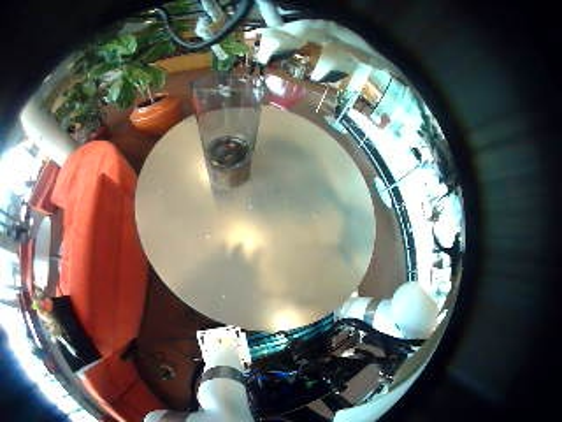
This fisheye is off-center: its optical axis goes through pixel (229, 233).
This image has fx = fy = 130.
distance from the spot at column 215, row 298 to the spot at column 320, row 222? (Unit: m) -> 0.355 meters
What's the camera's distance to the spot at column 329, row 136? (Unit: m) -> 0.439 meters
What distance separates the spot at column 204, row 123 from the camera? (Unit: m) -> 0.177 meters
